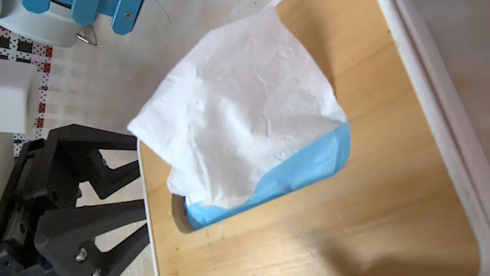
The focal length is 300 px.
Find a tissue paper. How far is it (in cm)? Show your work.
Position in the image: (244, 102)
Edges: (168, 163), (308, 53)
Size in the image = √((308 - 168)² + (163 - 53)²) = 178 px
True size ≈ 6.7 cm
Distance from the camera = focal length × true size / size in the image = 300 × 6.7 / 178 = 11.3 cm
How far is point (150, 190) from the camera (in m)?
0.18
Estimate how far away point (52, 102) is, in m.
0.56
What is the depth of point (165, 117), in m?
0.12
